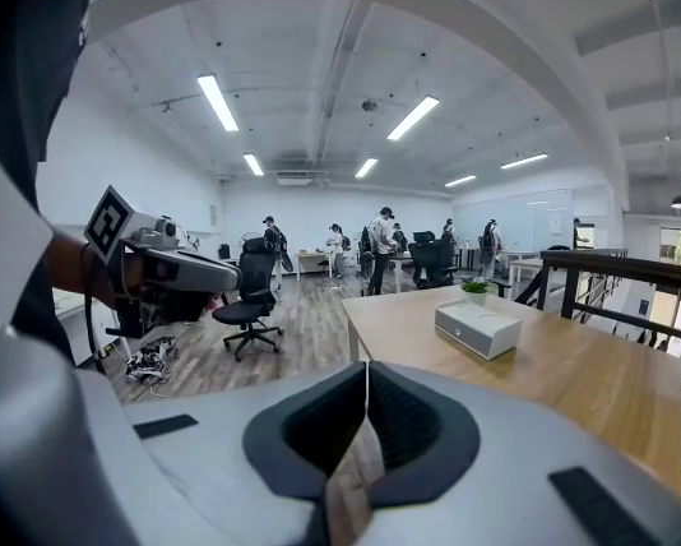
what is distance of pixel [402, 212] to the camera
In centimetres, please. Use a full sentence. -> The distance from the camera to pixel [402, 212] is 580.5 cm.
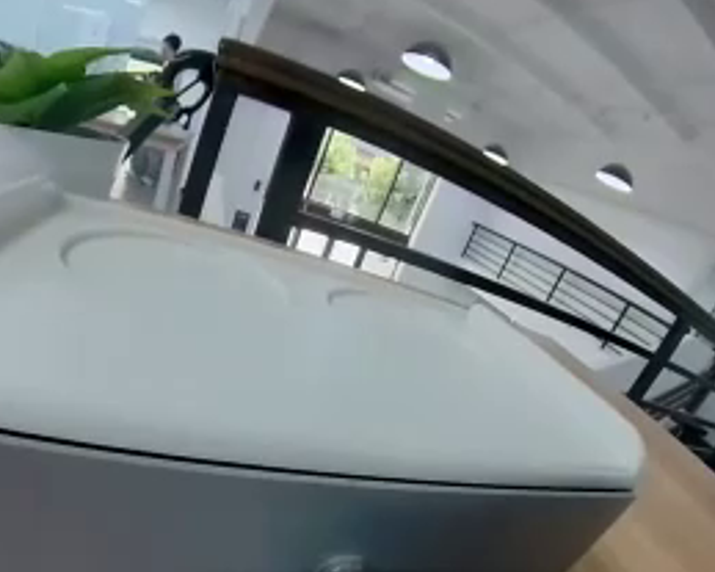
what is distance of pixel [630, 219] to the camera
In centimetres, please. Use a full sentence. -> The distance from the camera to pixel [630, 219] is 612.7 cm.
